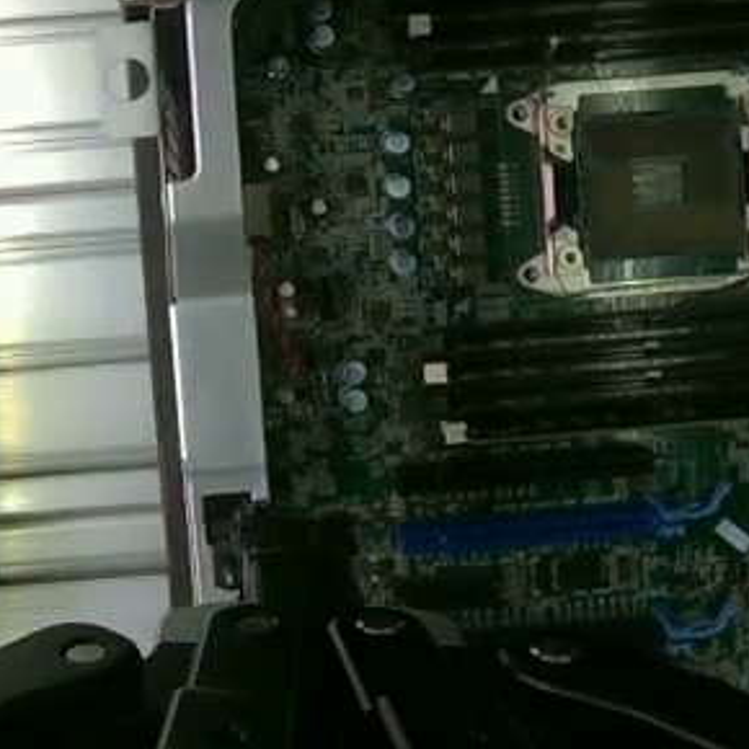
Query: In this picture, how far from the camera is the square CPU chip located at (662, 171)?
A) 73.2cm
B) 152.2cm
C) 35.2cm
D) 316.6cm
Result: C) 35.2cm
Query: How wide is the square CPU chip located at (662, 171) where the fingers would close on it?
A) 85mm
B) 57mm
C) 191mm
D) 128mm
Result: B) 57mm
